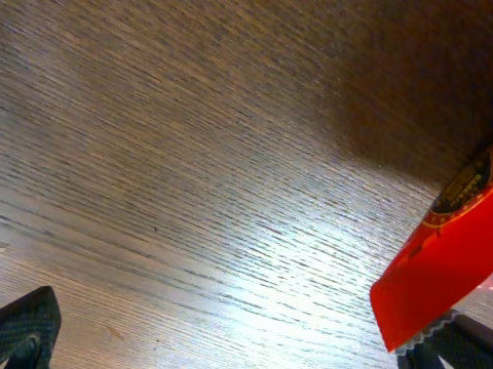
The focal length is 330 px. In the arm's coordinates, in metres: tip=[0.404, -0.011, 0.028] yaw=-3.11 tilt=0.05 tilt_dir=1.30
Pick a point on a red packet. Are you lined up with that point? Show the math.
Red packet: pixel (478, 245)
Spot straight below the gripper: (224, 225)
Gap right in the image ≈ 0.057 m
Gap up in the image ≈ 0.029 m (measured parallel to the ground, though from here the point appears below the landing spot)
Image right, in the arm's axes = (cos(yaw), sin(yaw)) = (cos(-3.11), sin(-3.11)) = (-1.000, -0.032)
Image up, in the arm's axes = (-sin(yaw), cos(yaw)) = (0.032, -1.000)
Move = gap right * image right + gap up * image up = 0.057 * (-1.000, -0.032) + 0.029 * (0.032, -1.000) = (-0.056, -0.031) m
Target = tip + move = (0.404, -0.011) + (-0.056, -0.031) = (0.348, -0.042) m
Distance to move = sqrt((-0.056)^2 + (-0.031)^2) = 0.064 m
Lined up (within 0.02 m)? 0.064 >= 0.02, so no
